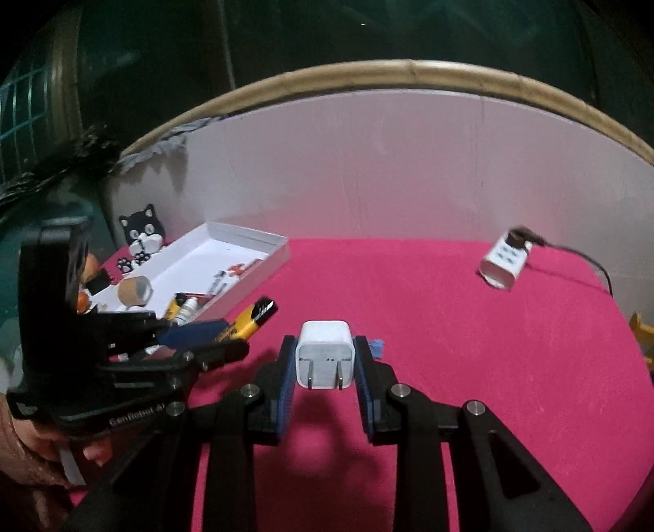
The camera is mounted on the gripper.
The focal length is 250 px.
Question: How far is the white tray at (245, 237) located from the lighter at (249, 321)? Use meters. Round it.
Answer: 0.31

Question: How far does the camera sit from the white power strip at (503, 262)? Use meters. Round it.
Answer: 0.28

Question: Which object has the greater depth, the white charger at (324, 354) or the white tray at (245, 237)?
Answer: white tray

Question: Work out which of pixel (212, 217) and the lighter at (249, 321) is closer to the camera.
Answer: lighter at (249, 321)

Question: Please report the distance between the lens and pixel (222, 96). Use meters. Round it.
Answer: 0.36

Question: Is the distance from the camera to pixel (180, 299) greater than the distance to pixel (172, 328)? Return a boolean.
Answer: True

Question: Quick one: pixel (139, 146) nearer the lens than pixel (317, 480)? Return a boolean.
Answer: False

